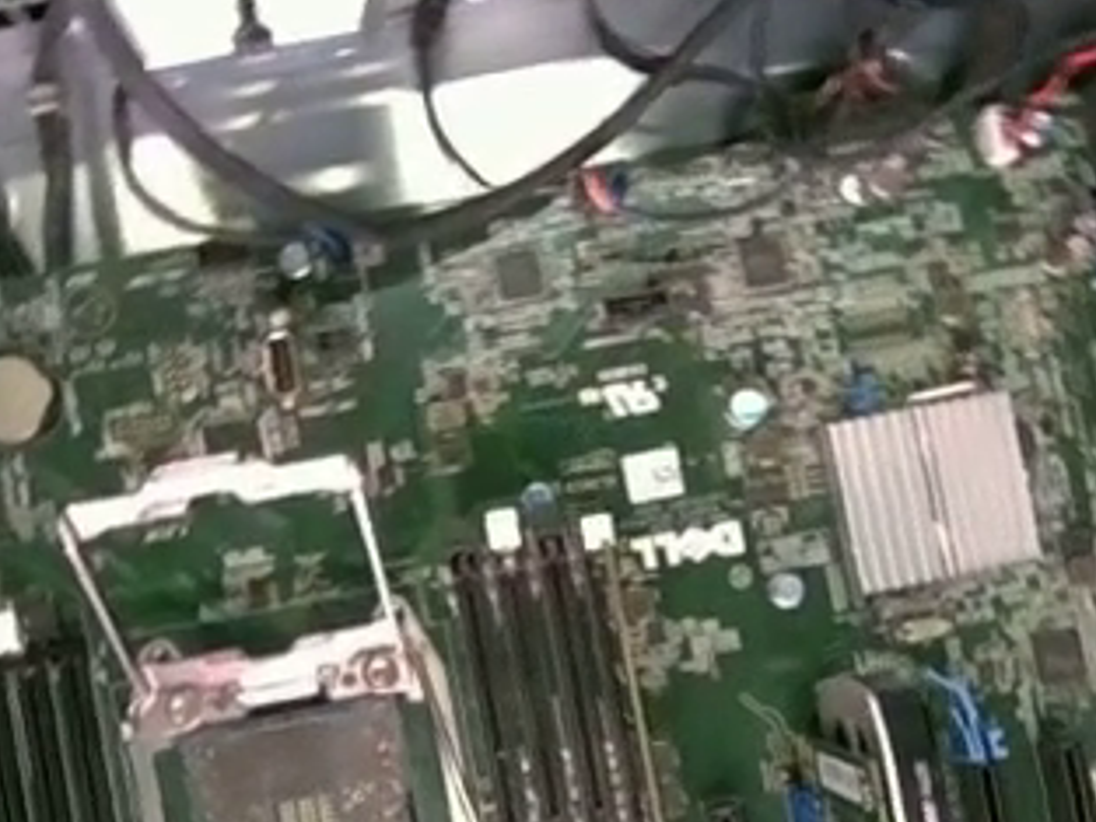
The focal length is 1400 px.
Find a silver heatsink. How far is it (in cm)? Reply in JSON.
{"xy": [929, 487], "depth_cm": 32.6}
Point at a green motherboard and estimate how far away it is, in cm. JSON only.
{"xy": [747, 383], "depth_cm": 33.1}
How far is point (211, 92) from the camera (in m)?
0.35
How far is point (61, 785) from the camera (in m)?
0.32
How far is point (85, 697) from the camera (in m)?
0.32
